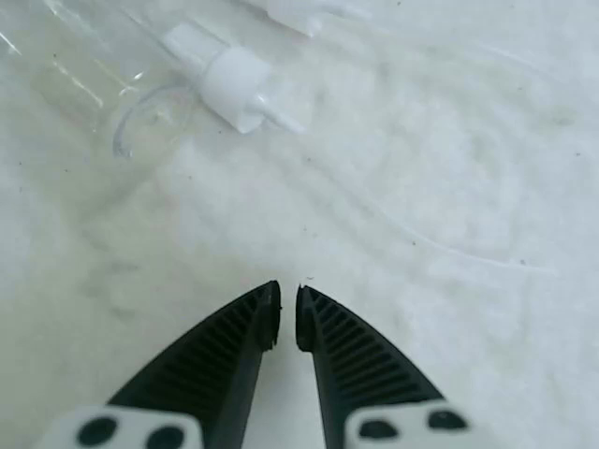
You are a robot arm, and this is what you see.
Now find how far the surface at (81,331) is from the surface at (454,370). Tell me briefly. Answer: The surface at (454,370) and the surface at (81,331) are 0.123 m apart.
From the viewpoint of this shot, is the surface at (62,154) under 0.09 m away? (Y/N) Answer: N
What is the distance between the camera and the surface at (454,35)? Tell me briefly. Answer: Along the camera's viewing axis, the surface at (454,35) is 0.154 m out.
